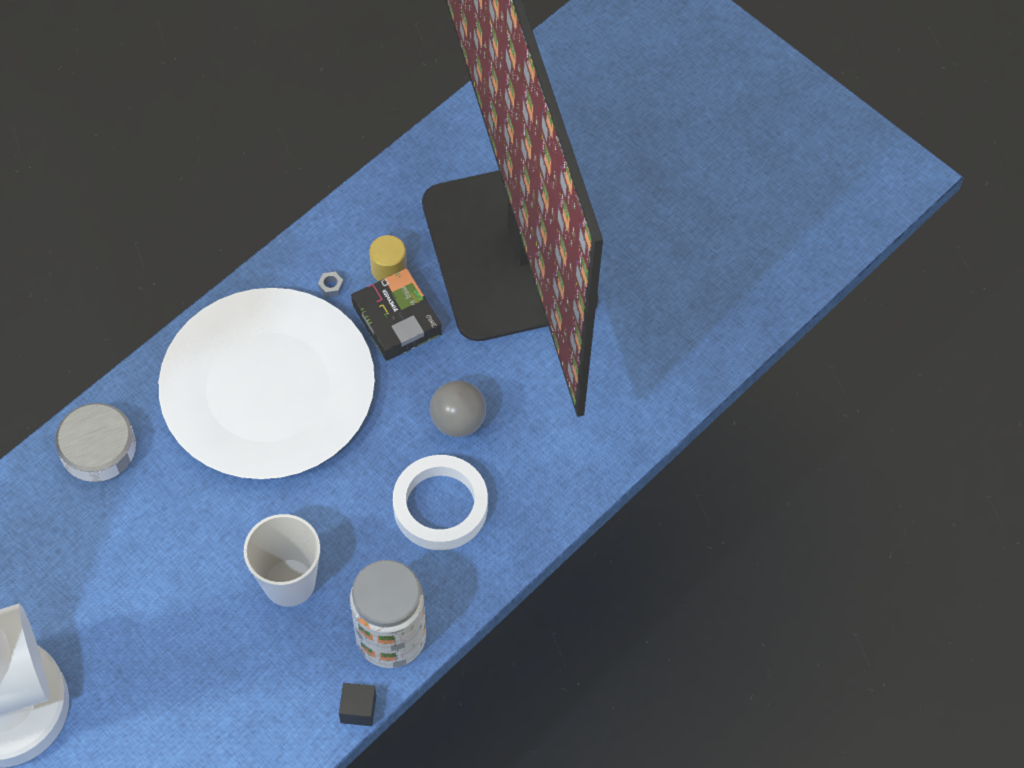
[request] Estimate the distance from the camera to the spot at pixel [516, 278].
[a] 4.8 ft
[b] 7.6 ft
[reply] [b]
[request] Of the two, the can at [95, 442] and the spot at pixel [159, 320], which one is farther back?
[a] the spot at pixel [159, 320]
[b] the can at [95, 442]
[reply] [a]
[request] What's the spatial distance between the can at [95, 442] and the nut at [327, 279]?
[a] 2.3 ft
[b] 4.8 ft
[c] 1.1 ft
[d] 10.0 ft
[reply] [c]
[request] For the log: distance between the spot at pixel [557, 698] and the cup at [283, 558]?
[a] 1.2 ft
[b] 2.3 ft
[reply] [b]
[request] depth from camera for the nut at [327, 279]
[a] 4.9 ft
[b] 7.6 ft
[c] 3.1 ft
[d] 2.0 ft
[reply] [b]
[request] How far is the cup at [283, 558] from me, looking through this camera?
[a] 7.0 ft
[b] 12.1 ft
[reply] [a]
